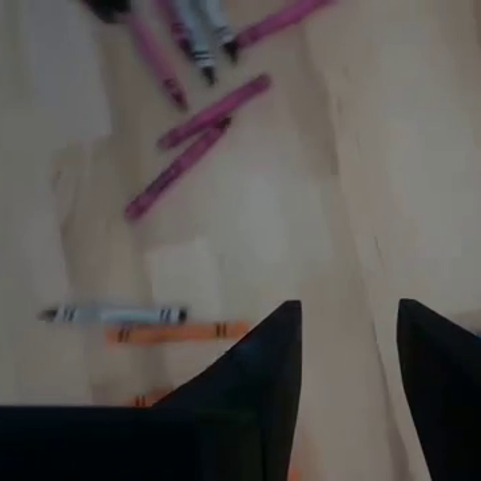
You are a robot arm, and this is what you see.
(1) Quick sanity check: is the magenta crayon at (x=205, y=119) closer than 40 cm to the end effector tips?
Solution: yes
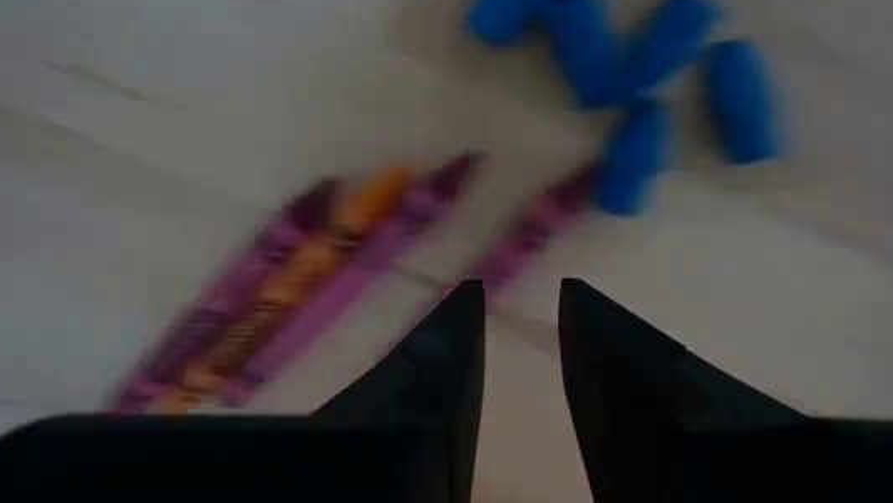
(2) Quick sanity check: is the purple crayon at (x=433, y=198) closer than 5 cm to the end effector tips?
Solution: yes
